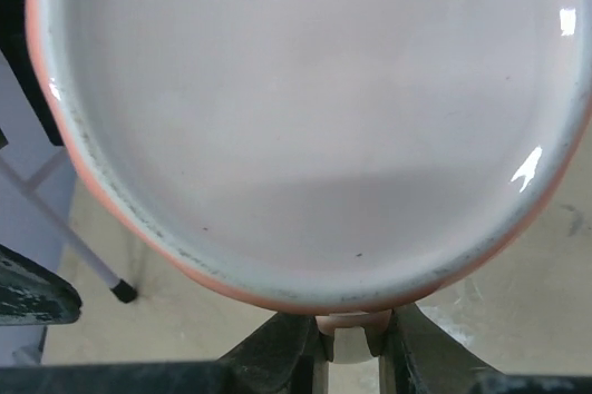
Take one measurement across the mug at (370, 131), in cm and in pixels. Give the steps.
True span ≈ 8.5 cm
Edges: (61, 131), (582, 131)
Span in pixels = 582 − 61 = 521 px
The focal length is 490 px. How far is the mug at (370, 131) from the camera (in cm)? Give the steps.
Depth = focal length × true span ÷ span in pixels = 490 × 8.5 ÷ 521 = 8.0 cm
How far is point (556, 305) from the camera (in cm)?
29.4
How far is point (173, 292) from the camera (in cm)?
50.8
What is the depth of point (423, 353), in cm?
8.3
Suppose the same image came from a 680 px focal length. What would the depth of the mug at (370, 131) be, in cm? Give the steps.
Depth = focal length × true span ÷ span in pixels = 680 × 8.5 ÷ 521 = 11.1 cm
